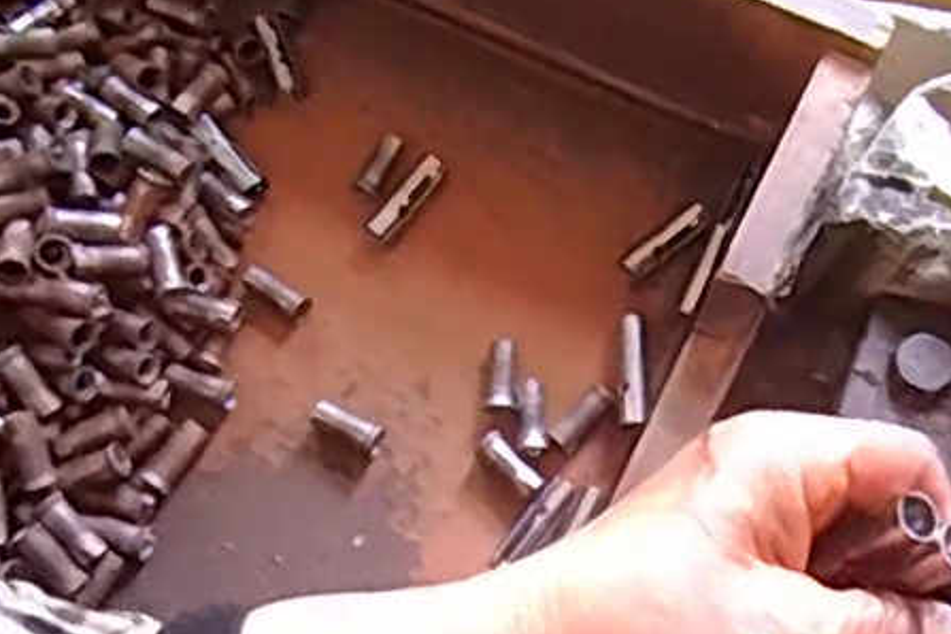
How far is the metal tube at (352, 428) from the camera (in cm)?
43.1
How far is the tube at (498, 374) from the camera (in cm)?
43.9
